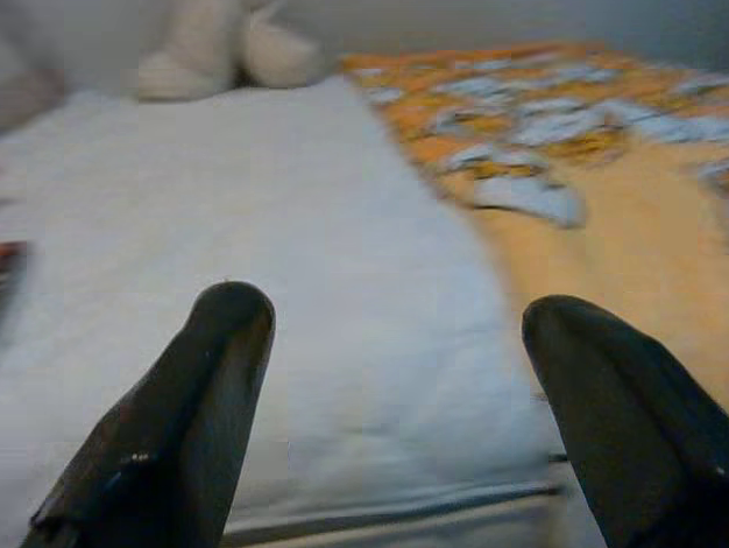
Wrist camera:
viewer distance to the spot at pixel [9, 422] (cm) ... 34.8
the spot at pixel [367, 471] depth estimate (cm) ... 34.4
the spot at pixel [533, 289] z distance from camera (cm) ... 41.2
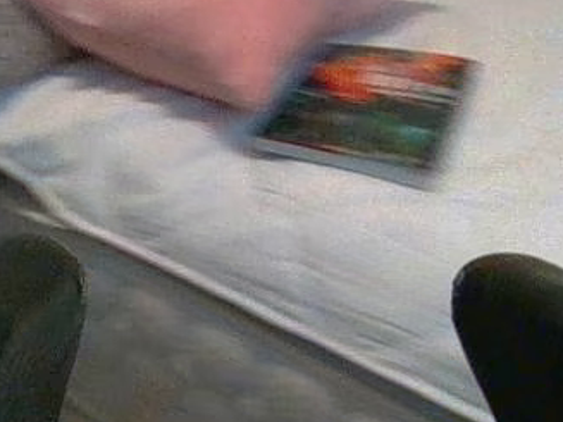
viewer distance to the spot at pixel [229, 112] (cm) ... 58.9
the spot at pixel [159, 21] depth estimate (cm) ... 56.1
the spot at pixel [486, 312] z distance from camera (cm) ... 9.8
